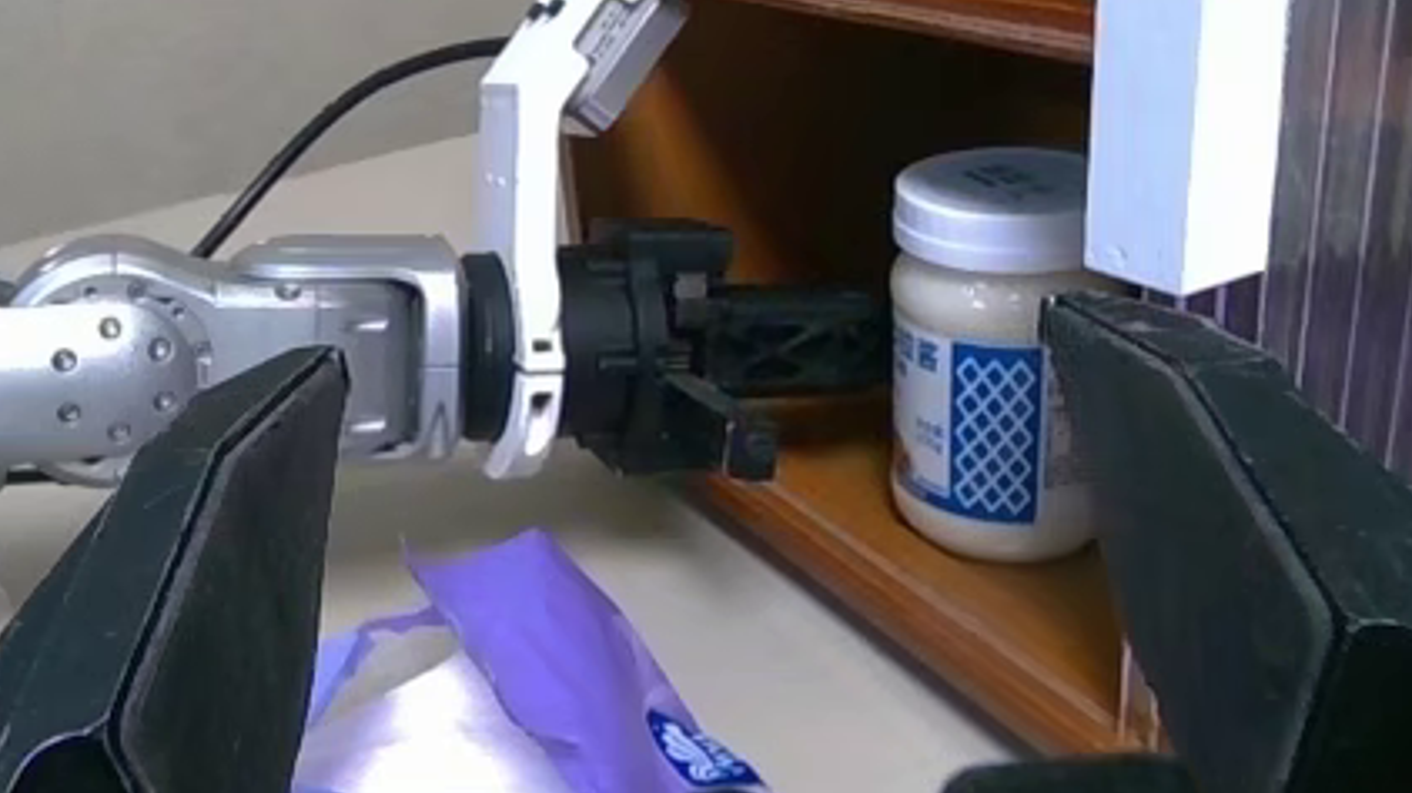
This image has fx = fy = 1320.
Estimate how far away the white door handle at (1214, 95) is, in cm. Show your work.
True size: about 2.7 cm
Endpoints: (1091, 89), (1282, 99)
Size in pixels = sqrt((1282 - 1091)^2 + (99 - 89)^2) = 191 px
Depth = focal length * true size / size in pixels = 1320 * 2.7 / 191 = 18.7 cm
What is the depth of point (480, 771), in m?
0.213
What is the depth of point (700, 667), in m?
0.328
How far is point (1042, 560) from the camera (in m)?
0.311
